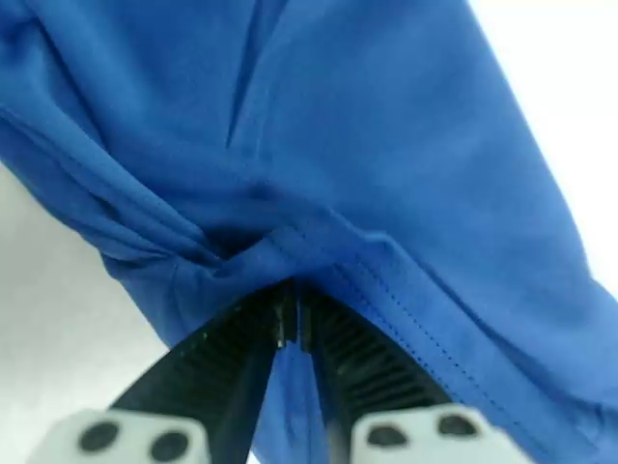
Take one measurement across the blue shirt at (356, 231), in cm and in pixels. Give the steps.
Physical size ≈ 15.0 cm
Edge pixels: (76, 231), (576, 231)
Size in pixels = 576 - 76 = 500 px
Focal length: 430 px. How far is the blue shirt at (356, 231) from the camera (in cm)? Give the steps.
Distance = focal length * physical size / size in pixels = 430 * 15.0 / 500 = 12.9 cm
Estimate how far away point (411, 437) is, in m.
0.072
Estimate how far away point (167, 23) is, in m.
0.117
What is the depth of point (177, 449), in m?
0.071
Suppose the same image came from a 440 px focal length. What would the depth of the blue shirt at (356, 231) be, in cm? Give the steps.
Distance = focal length * physical size / size in pixels = 440 * 15.0 / 500 = 13.2 cm
